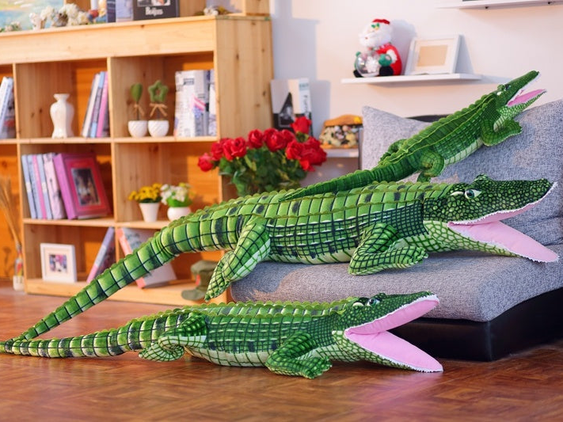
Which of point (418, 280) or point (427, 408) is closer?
point (427, 408)

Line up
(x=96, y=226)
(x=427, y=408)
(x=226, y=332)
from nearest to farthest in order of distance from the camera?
(x=427, y=408) < (x=226, y=332) < (x=96, y=226)

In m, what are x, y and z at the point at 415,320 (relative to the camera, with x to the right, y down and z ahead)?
(0.44, 0.36, 3.39)

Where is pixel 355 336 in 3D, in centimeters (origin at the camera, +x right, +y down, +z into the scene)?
(23, 38, 311)

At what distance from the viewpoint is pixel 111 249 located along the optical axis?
5.25 m

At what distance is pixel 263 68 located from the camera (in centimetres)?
487

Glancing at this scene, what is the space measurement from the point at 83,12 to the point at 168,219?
113cm

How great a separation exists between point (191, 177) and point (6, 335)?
4.87 feet

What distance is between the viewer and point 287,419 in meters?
2.67

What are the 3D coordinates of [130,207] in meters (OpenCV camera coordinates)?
(-0.76, -0.02, 5.12)

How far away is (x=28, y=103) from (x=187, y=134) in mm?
1079

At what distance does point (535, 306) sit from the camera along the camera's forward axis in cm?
350

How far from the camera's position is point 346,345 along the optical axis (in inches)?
123

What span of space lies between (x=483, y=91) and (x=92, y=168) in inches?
85.4

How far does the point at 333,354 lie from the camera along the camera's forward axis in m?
3.18

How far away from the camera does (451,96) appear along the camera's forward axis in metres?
4.47

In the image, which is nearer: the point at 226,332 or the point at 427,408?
the point at 427,408

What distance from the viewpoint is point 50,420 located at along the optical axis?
2.74 metres

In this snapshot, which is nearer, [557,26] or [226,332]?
[226,332]

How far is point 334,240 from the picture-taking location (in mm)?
3595

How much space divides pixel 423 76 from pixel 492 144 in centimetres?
72

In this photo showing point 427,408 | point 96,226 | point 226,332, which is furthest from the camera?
point 96,226

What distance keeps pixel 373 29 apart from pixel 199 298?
1.48 metres
